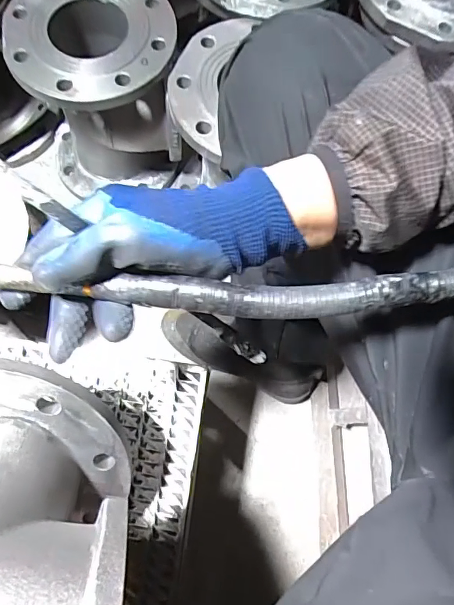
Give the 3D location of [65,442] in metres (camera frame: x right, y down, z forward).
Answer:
(-0.128, 0.111, 0.355)

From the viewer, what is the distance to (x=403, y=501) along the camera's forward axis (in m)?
0.335

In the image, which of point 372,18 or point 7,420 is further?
point 372,18

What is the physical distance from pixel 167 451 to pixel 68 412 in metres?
0.150

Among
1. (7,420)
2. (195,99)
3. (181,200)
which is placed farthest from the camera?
(195,99)

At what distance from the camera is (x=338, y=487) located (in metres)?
0.629

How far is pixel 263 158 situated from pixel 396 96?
0.113m

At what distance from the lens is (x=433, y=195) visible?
284 mm

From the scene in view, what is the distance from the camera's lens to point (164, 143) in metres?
0.680

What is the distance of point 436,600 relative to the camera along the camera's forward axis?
0.305m

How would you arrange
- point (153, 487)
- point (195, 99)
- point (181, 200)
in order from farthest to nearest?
point (195, 99) > point (153, 487) > point (181, 200)

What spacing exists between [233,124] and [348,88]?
8.7 centimetres

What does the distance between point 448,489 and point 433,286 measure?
5.47 inches

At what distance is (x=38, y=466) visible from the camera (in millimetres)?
323

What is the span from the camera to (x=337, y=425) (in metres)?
0.646

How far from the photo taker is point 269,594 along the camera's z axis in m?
0.729

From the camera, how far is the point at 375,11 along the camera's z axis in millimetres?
602

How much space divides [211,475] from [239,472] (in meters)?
0.042

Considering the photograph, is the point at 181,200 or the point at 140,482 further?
the point at 140,482

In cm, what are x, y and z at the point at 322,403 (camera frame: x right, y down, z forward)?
(13.7, 14.7, 66.9)

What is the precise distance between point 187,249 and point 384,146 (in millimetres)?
126

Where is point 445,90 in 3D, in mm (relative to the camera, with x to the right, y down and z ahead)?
(126, -122, 276)

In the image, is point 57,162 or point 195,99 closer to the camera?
point 195,99
